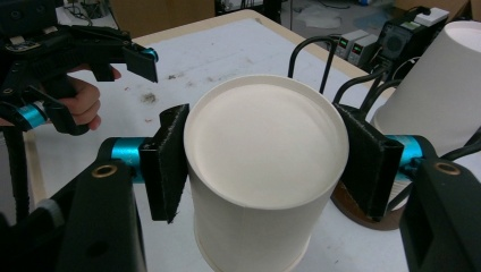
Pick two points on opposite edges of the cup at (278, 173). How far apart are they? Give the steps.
Actual span ≈ 4.9 cm
Edges: (190, 173), (342, 173)
Span in the image = 342 - 190 = 152 px
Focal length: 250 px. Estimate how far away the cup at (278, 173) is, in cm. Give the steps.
Depth = focal length × actual span / span in the image = 250 × 4.9 / 152 = 8.1 cm
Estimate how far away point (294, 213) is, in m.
0.076
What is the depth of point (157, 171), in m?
0.076
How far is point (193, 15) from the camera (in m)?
1.850
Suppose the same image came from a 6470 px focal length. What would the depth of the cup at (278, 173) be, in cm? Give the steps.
Depth = focal length × actual span / span in the image = 6470 × 4.9 / 152 = 208.6 cm
